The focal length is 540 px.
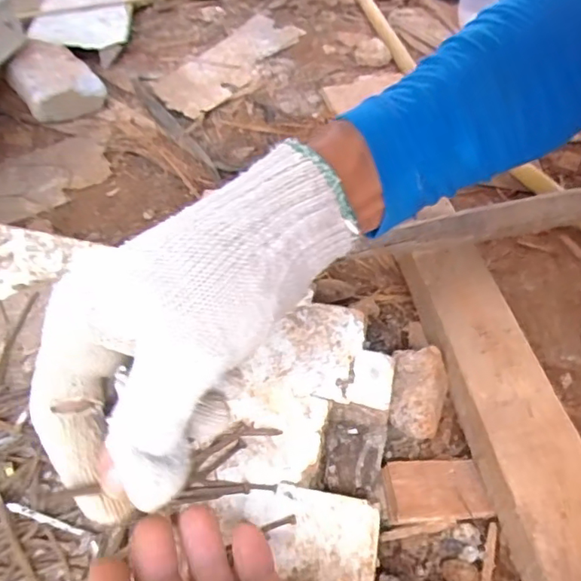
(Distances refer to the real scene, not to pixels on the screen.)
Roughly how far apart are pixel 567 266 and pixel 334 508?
310mm

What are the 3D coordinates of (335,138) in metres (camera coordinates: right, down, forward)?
(0.020, -0.066, 0.233)

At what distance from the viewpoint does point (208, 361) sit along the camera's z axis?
0.200 meters

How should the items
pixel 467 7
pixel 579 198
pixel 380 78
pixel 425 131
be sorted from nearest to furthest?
pixel 425 131
pixel 579 198
pixel 380 78
pixel 467 7

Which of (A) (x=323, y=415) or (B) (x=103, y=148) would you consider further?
(B) (x=103, y=148)

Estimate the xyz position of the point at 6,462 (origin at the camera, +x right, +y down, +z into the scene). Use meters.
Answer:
(-0.153, 0.093, 0.290)

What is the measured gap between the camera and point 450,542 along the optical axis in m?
0.321

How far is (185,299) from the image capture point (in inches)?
7.81

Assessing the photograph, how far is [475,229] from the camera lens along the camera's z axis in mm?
408

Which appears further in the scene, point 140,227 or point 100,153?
point 100,153

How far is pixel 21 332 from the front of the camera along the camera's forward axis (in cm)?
35.3

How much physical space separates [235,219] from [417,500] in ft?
0.701

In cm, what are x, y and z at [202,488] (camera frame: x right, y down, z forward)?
(-4.8, 10.8, 29.3)

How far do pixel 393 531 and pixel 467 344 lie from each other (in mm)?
130

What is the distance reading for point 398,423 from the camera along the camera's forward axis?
0.351 metres

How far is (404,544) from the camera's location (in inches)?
12.80

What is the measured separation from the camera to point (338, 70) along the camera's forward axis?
68.9 cm

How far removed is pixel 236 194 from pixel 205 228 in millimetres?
21

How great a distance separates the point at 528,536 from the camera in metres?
0.282

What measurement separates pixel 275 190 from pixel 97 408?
11.3 cm

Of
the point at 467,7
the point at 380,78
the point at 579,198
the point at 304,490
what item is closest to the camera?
the point at 304,490

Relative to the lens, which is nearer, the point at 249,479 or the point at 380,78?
the point at 249,479

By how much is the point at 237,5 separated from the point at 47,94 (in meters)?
0.393
